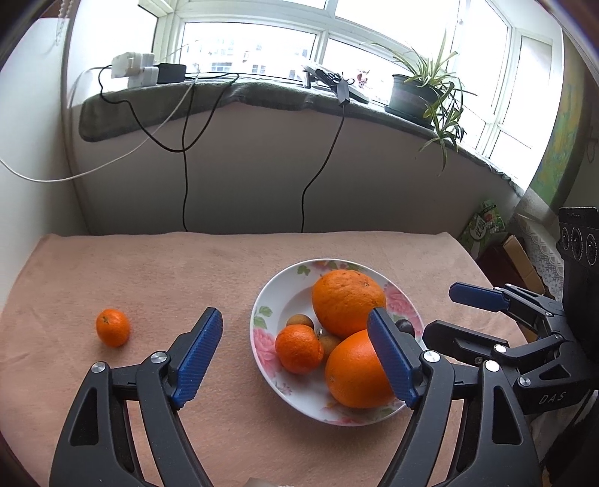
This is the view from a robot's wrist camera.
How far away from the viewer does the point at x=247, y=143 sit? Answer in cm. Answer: 35.4 centimeters
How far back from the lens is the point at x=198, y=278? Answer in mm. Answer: 244 millimeters
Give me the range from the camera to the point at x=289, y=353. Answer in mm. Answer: 157 millimeters
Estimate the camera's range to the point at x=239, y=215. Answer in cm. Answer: 44.1 centimeters
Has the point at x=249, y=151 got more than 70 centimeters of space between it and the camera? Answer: no
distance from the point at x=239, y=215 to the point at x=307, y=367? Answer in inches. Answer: 13.6 inches
